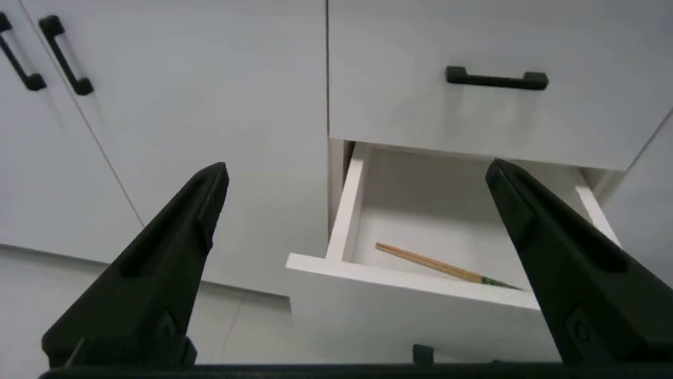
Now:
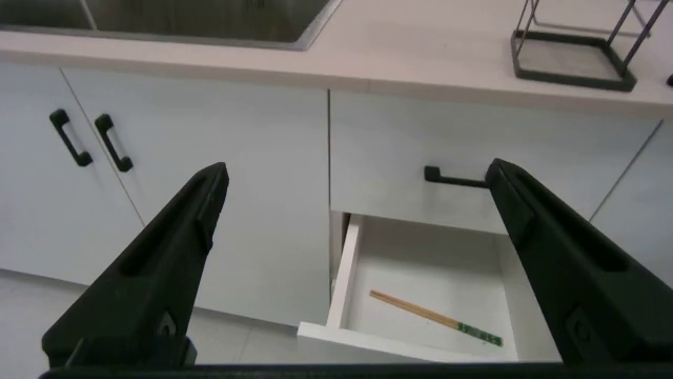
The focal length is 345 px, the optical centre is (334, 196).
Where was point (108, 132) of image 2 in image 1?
[58, 40]
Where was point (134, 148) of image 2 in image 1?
[92, 64]
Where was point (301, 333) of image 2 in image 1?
[291, 265]
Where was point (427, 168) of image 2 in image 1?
[449, 69]
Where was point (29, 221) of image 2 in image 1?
out of view
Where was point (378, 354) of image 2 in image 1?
[391, 288]
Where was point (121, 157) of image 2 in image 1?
[78, 77]
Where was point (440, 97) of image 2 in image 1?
out of view
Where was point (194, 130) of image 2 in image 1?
[161, 31]
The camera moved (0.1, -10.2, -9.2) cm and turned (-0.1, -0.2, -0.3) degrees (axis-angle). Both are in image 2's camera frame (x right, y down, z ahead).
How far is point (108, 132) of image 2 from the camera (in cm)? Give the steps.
Match in image 1: (58, 40)
Lens distortion: small
With the camera's turn undone = (58, 40) rotated by (0.1, 0.2, 0.3) degrees = (61, 38)
Parallax in y = 38 - 132 = -94 px
Pixels from centre = 38 - 196 = -158 px
Depth = (focal length * move down - pixels from centre * move ahead) / parallax = (345 * (-10.2) - (-158) * (-9.2)) / (-94) = (-3519 - 1453.6) / (-94) = -4972.6 / (-94) = 52.9 cm
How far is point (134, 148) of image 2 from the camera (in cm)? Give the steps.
Match in image 1: (92, 64)
Lens distortion: small
With the camera's turn undone = (92, 64) rotated by (0.1, 0.2, 0.3) degrees = (94, 62)
Parallax in y = 62 - 148 = -86 px
Pixels from centre = 62 - 196 = -134 px
Depth = (focal length * move down - pixels from centre * move ahead) / parallax = (345 * (-10.2) - (-134) * (-9.2)) / (-86) = (-3519 - 1232.8) / (-86) = -4751.8 / (-86) = 55.3 cm
